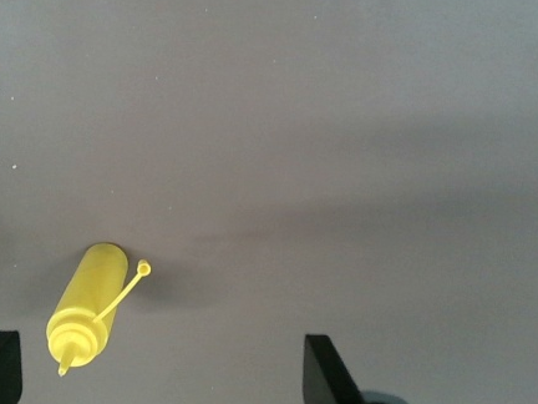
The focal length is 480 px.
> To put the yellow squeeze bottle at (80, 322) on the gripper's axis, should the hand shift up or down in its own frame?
It's down in the gripper's frame.
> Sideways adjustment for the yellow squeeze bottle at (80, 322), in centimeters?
Something like 7.7 cm to the left.
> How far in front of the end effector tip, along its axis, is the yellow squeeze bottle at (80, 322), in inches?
Around 7.7 in forward.
